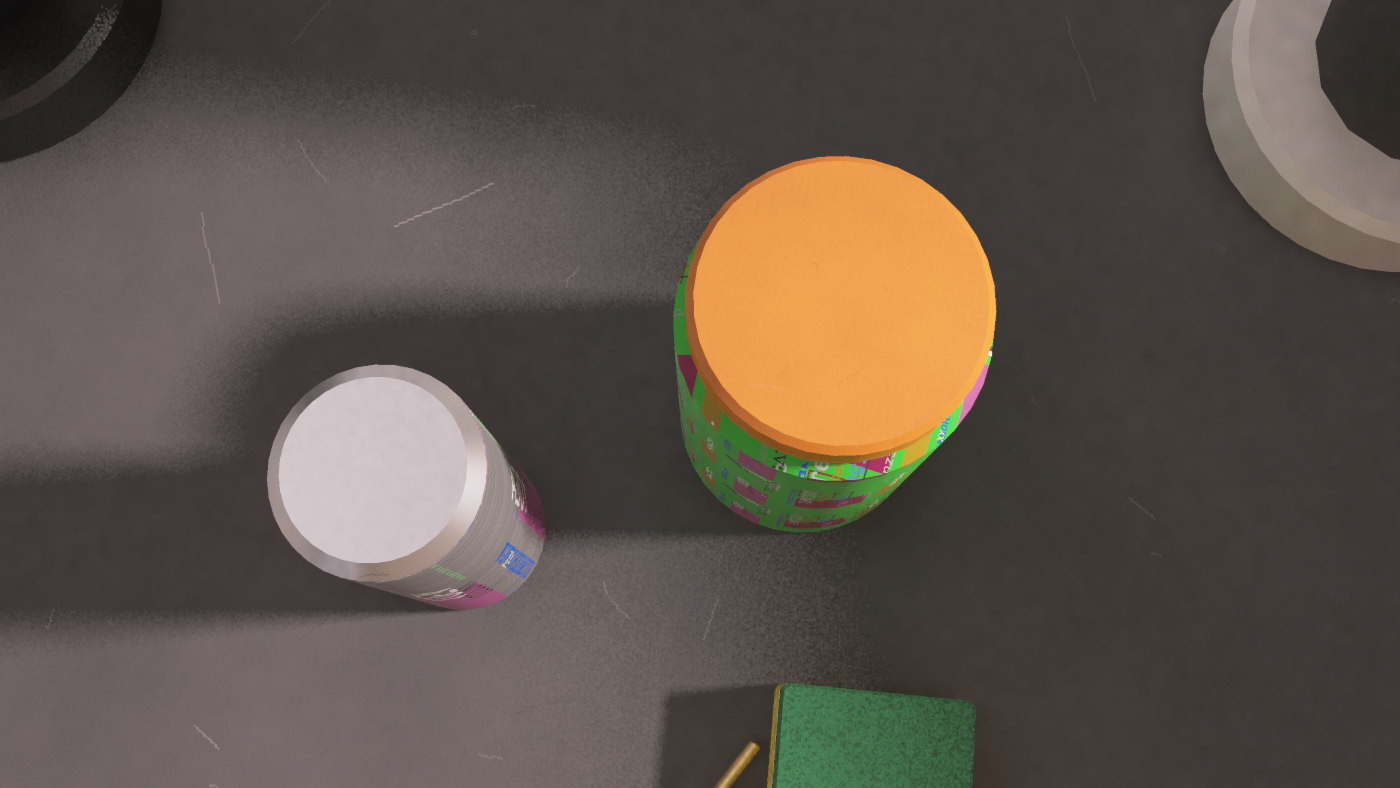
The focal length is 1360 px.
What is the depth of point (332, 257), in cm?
47.5
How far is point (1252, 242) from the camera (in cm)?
47.6
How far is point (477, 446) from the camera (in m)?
0.328
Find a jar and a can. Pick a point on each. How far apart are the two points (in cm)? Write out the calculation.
Jar: pixel (828, 339), depth ≈ 32.1 cm
Can: pixel (404, 490), depth ≈ 32.3 cm
Gap across the image ≈ 10.7 cm
Depth gap = 32.3 − 32.1 = 0.2 cm
Straight-line distance = √(gap across the image² + depth gap²) = √(10.7² + 0.2²) = 10.7 cm
